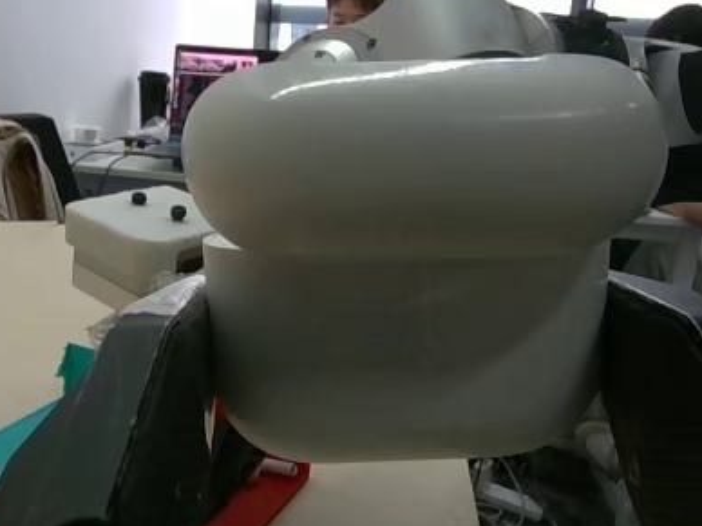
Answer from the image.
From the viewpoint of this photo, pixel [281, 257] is 0.08 meters away.
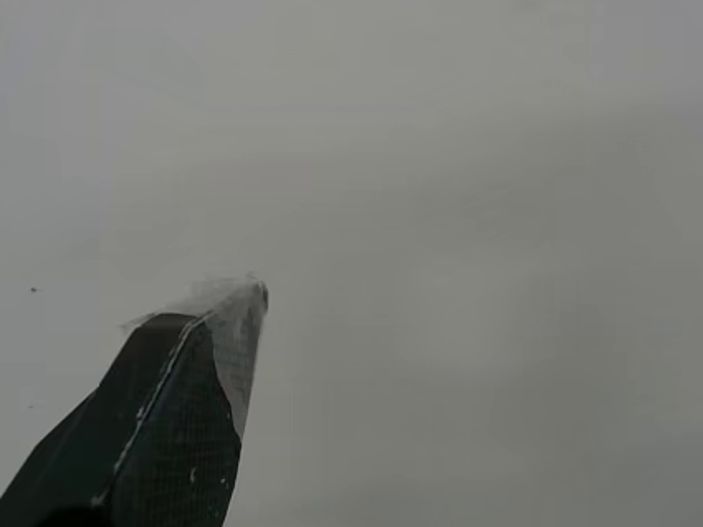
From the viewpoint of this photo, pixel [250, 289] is 0.10 meters away.
